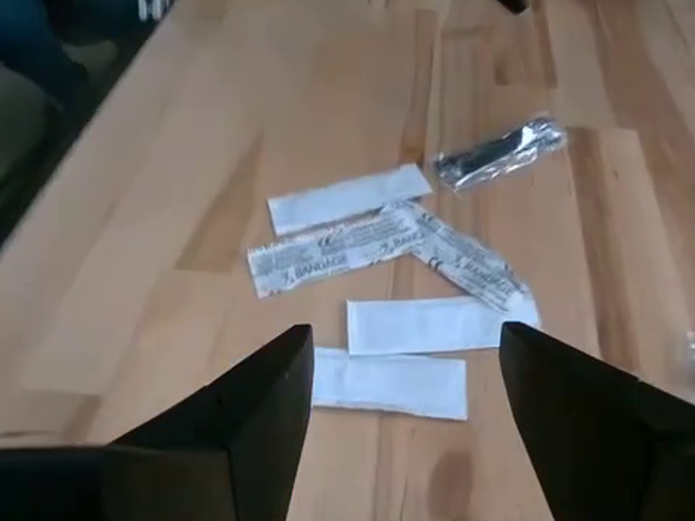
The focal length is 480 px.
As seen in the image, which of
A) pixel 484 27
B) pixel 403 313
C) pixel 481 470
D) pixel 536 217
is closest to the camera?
pixel 481 470

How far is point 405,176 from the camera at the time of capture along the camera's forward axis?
0.924ft

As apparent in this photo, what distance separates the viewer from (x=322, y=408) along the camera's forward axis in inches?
8.22

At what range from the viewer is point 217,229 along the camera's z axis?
0.886 feet

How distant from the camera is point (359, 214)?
268mm

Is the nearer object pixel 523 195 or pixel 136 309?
pixel 136 309

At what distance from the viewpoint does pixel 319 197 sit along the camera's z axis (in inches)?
10.94

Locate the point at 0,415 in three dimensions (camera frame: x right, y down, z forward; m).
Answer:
(-0.154, 0.069, 0.218)

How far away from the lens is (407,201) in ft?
0.891

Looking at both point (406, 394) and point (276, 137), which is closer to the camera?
point (406, 394)

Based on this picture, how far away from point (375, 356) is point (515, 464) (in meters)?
0.073

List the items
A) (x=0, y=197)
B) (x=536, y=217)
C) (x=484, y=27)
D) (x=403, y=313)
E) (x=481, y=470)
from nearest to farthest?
(x=481, y=470)
(x=403, y=313)
(x=536, y=217)
(x=0, y=197)
(x=484, y=27)

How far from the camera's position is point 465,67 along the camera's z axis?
34.1 cm

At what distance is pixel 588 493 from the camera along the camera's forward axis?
7.2cm

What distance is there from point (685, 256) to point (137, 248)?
29.0 centimetres

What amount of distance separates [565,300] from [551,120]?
5.26 inches

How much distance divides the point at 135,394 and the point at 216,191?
0.406 feet

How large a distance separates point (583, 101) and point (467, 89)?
7.7cm

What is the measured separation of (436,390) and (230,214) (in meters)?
0.150

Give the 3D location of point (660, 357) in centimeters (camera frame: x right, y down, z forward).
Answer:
(14.1, 4.4, 20.9)

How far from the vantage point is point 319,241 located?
259 millimetres

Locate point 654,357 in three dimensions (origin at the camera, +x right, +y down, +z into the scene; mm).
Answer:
(139, 44, 209)

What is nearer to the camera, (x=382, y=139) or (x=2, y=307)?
(x=2, y=307)
